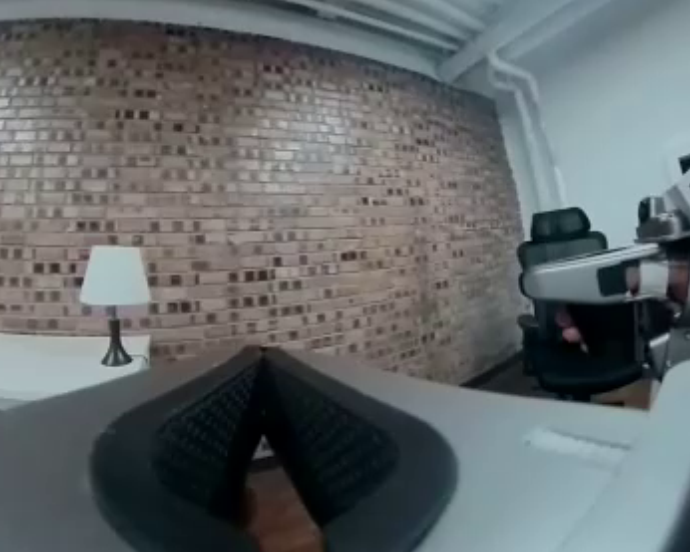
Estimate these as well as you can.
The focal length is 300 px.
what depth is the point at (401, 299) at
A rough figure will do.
Approximately 187 cm

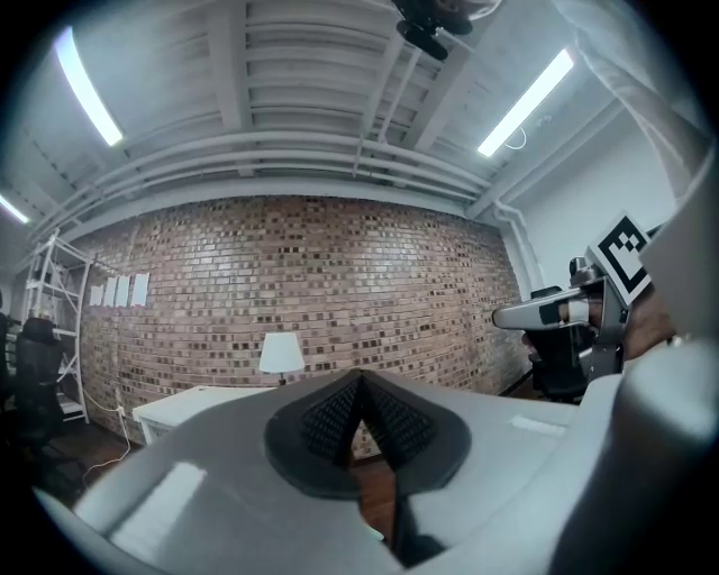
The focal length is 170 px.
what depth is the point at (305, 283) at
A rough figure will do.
Approximately 125 cm

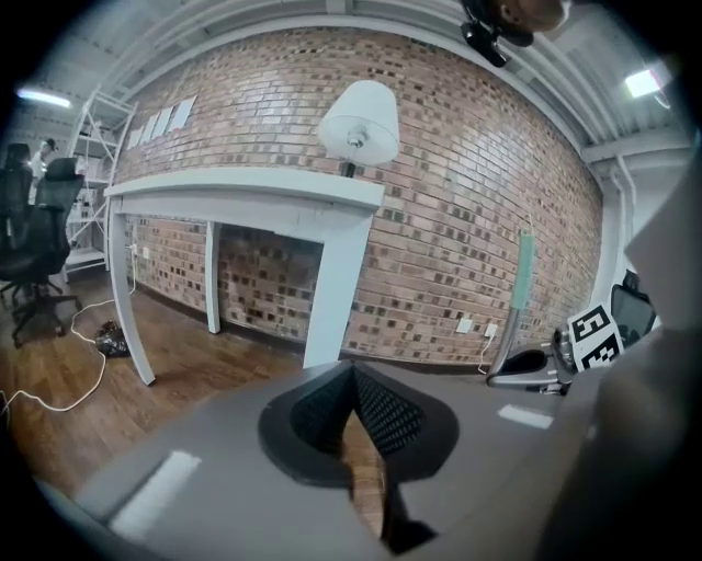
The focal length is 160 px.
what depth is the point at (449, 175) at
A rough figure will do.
Approximately 70 cm

